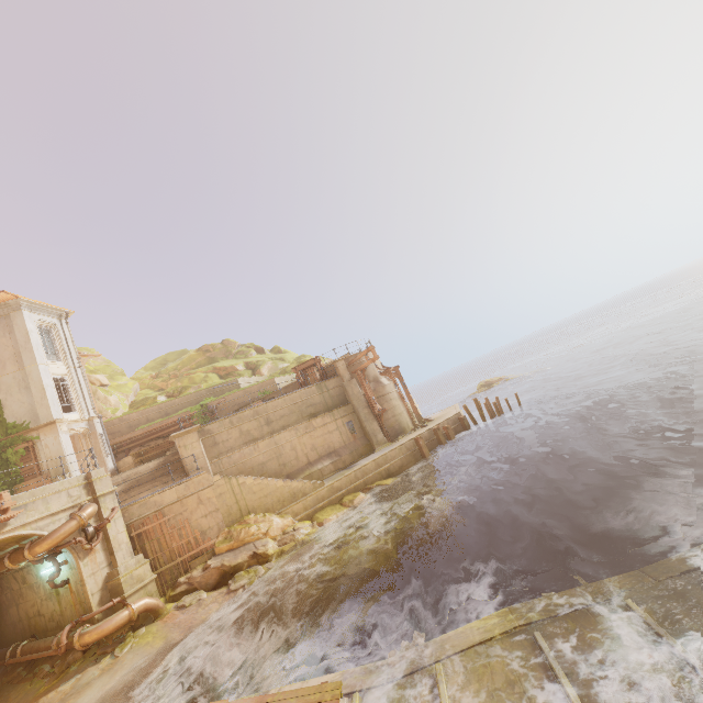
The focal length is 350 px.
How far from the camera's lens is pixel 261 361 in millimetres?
39594

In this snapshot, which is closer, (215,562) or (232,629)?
(232,629)

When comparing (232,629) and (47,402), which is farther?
(47,402)

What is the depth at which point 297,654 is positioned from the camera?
373 inches

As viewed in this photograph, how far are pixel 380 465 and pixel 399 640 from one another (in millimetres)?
13000

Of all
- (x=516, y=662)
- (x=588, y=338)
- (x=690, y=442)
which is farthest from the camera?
(x=588, y=338)

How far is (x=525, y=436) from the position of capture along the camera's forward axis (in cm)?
2125

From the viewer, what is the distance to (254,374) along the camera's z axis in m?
38.8

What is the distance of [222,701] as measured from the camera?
258 inches

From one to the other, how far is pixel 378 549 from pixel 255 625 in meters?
4.80

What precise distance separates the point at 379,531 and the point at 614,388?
1887cm

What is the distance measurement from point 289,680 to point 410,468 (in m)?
14.6

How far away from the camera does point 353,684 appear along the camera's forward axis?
251 inches

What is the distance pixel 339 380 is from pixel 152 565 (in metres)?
14.8

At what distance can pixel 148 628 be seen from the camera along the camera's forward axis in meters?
13.2

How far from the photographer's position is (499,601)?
27.9ft

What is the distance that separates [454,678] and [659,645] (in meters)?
3.03

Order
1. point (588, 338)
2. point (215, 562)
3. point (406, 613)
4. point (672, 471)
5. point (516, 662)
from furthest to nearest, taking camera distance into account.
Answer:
point (588, 338) > point (215, 562) > point (672, 471) > point (406, 613) > point (516, 662)

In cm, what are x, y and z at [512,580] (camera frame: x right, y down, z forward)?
(415, 590, 906)

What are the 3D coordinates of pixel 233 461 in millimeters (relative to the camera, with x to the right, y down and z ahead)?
(-6871, 6424, 20453)

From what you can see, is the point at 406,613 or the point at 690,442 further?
the point at 690,442

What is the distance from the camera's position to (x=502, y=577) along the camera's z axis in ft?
30.7

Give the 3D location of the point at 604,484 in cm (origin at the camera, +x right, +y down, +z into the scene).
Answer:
(844, 445, 1171)
